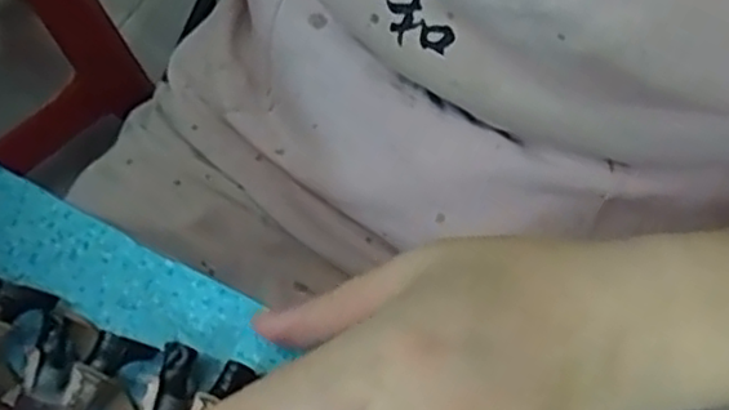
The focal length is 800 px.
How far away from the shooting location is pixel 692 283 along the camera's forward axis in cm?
22.3

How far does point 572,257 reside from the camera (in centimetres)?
23.0

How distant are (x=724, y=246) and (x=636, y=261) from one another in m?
0.03

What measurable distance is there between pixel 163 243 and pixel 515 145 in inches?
7.78

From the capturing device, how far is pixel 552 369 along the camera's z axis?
21.3cm

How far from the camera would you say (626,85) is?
10.69 inches

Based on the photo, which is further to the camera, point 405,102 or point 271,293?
point 271,293

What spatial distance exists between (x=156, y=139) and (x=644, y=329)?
1.061ft

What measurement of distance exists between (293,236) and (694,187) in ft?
0.68

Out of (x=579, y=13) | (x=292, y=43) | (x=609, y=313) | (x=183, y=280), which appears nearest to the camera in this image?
(x=609, y=313)

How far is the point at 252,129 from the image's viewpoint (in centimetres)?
42.7

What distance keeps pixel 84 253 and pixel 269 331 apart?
8.1 centimetres

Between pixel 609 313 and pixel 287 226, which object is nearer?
pixel 609 313

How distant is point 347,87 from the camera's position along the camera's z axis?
393 millimetres

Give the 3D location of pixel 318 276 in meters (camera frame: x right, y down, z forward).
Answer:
(-0.025, 0.039, 0.437)

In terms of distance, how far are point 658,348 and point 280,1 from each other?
10.93 inches

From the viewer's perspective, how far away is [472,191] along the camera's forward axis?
0.37 meters

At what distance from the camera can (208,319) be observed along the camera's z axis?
10.75 inches

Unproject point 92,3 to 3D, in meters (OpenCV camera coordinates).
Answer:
(-0.351, -0.260, 1.077)

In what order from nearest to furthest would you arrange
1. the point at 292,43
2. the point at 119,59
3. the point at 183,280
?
the point at 183,280 → the point at 292,43 → the point at 119,59

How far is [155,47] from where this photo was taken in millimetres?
1259

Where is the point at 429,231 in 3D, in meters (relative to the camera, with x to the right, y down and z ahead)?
(0.030, 0.013, 0.375)

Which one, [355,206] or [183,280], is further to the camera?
[355,206]
